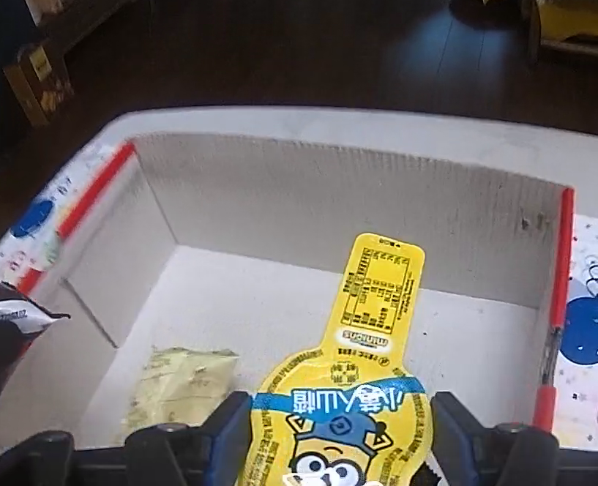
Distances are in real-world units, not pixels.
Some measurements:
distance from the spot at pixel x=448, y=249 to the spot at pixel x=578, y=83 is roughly 1.708 m
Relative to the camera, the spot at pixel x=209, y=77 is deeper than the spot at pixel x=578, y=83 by 0.439 m.
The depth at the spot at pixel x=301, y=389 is 0.144 m.
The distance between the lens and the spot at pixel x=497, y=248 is 0.303 m.
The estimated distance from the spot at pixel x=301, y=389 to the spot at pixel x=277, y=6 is 2.639 m.
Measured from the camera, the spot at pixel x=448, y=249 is 0.320 m away.
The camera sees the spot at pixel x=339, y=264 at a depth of 0.371 m.
